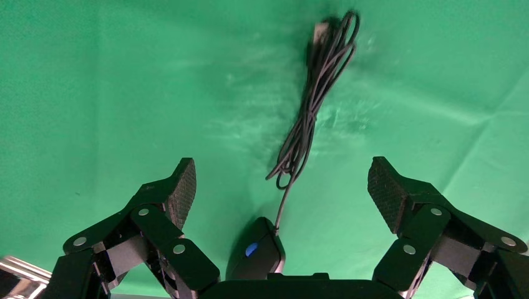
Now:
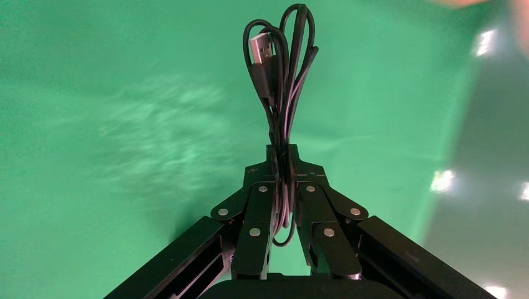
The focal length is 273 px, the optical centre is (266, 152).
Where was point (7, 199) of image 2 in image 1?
[123, 157]
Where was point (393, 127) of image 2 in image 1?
out of view
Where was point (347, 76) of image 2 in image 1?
out of view
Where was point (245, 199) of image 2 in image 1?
on the gripper
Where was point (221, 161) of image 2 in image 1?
[355, 127]
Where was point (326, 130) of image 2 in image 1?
[485, 96]
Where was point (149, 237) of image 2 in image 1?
[263, 205]
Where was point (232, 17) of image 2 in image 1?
out of view
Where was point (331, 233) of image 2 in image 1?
on the gripper
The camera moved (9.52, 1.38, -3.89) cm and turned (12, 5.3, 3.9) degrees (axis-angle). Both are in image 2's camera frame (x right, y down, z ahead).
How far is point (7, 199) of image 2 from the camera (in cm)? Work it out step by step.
Match in image 1: (123, 157)
Lens distortion: small
Corrected for the turn = (123, 157) rotated by (-12, -5.3, -3.9) degrees = (87, 229)
Disparity in x = 87 - 7 = 80 px
Pixels from centre = 87 - 266 = -179 px
Depth = (focal length · move right - pixels from centre · move ahead) / disparity = (273 · 9.52 - (-179) · (-3.89)) / 80 = (2598.96 - 696.31) / 80 = 1902.65 / 80 = 23.8 cm
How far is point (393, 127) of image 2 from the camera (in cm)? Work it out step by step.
Match in image 1: out of view, so can't triangulate
Depth by eye ≈ 30.1 cm
